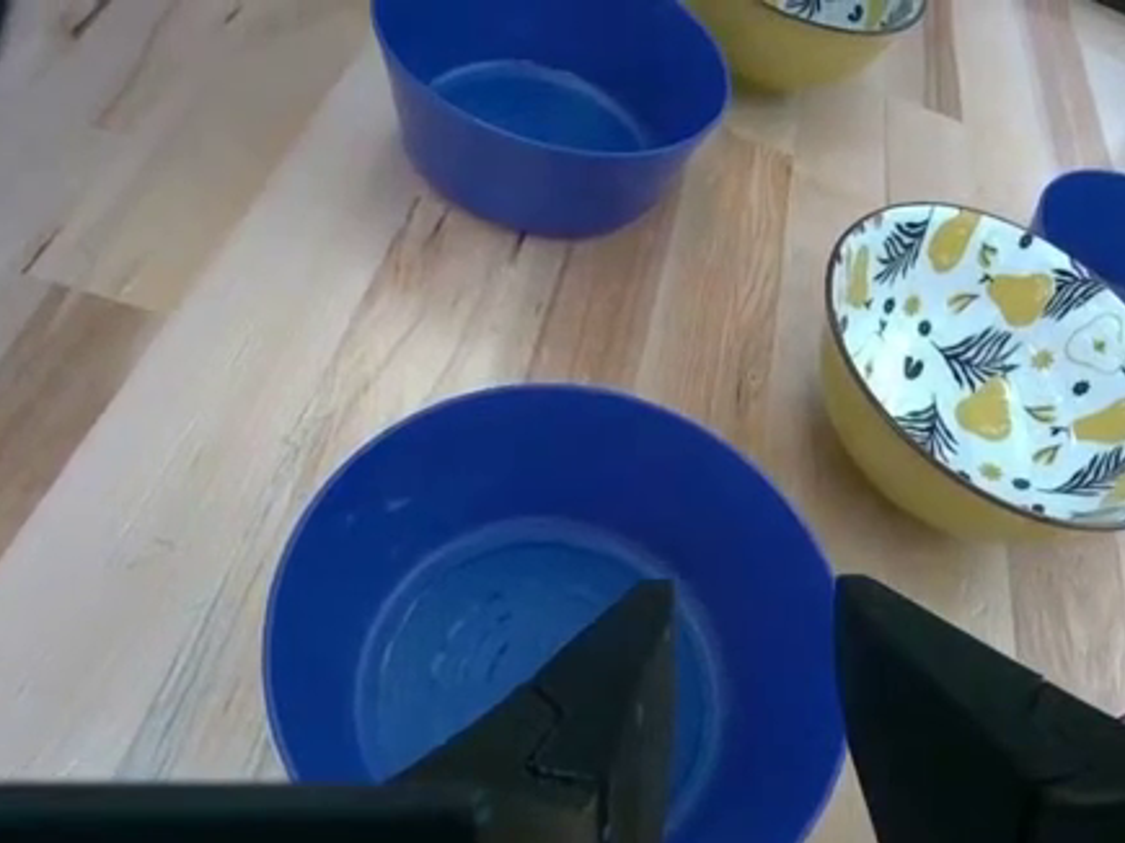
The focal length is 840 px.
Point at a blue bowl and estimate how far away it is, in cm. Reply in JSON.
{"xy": [562, 94], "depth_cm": 33.9}
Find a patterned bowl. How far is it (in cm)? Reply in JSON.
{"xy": [1004, 399], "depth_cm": 29.7}
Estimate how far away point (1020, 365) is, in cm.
29.7
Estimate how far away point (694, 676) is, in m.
0.221
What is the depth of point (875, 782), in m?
0.091
